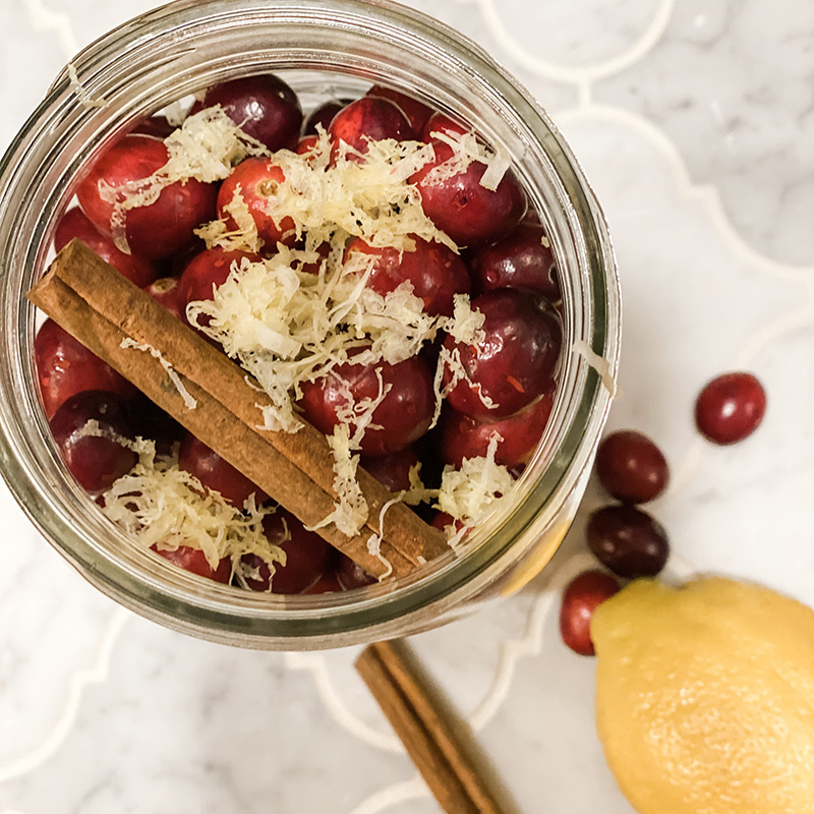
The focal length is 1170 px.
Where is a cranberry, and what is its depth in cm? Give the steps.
Pixel: (152, 218)
Endpoints: (94, 164), (192, 229)
Apparent size = sqrt((192 - 94)^2 + (229 - 164)^2) = 118 px
True size: about 1.8 cm
Distance from the camera = focal length * true size / apparent size = 1170 * 1.8 / 118 = 17.8 cm
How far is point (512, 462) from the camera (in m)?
0.178
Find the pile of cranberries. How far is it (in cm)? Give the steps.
Pixel: (429, 270)
Endpoints: (43, 327), (556, 310)
Apparent size = sqrt((556 - 43)^2 + (327 - 310)^2) = 513 px
True size: about 7.7 cm
Distance from the camera = focal length * true size / apparent size = 1170 * 7.7 / 513 = 17.6 cm
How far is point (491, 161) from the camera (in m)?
0.171
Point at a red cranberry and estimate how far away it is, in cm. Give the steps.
Pixel: (388, 414)
Endpoints: (301, 399), (433, 404)
Apparent size = sqrt((433 - 301)^2 + (404 - 399)^2) = 132 px
True size: about 1.9 cm
Distance from the camera = focal length * true size / apparent size = 1170 * 1.9 / 132 = 16.8 cm
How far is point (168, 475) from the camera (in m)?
0.177
